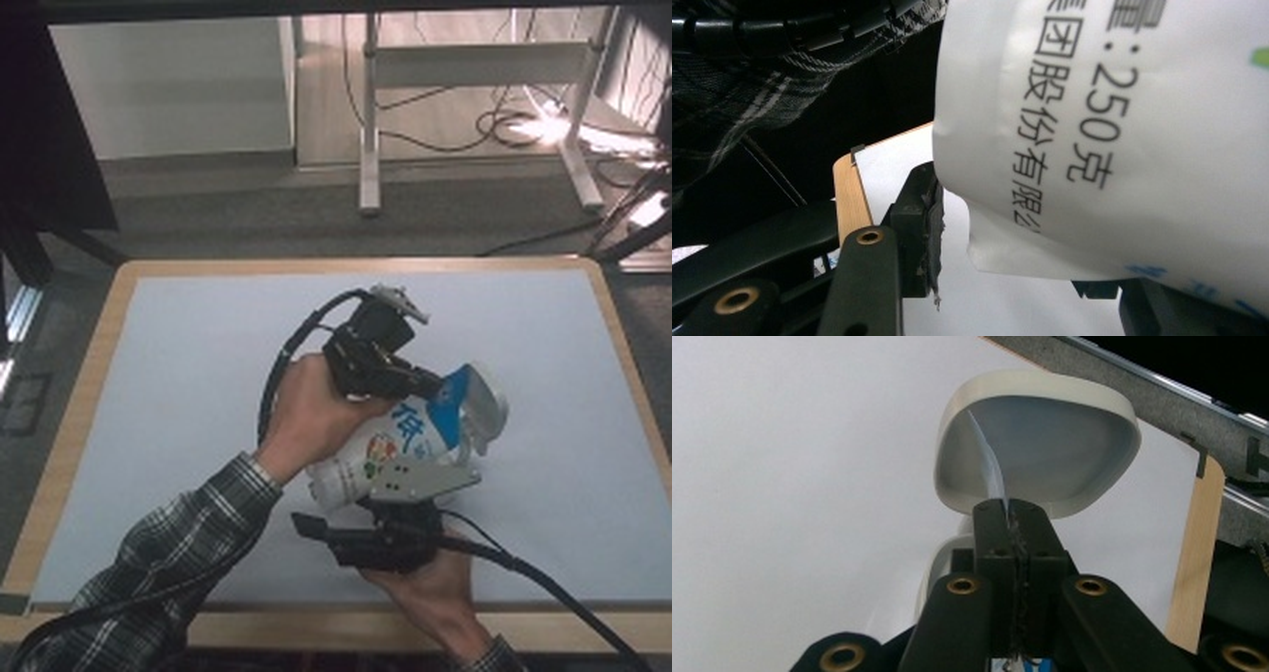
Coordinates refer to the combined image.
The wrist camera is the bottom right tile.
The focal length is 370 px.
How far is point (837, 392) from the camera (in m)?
0.32
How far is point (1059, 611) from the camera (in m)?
0.08
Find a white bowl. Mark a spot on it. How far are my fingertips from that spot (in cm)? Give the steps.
Where the fingertips would meet: at (1013, 546), depth ~ 11.2 cm
White bowl: at (1037, 442), depth ~ 14.1 cm
Ahead = object depth - fingertip depth = 14.1 - 11.2 = 2.9 cm
Right of the fingertips ~ 1.2 cm
Down from the fingertips ~ -3.9 cm
Straight-line distance = sqrt(ahead**2 + right**2 + down**2) = sqrt(2.9**2 + 1.2**2 + (-3.9)**2) = 5.0 cm
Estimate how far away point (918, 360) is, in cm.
35.1
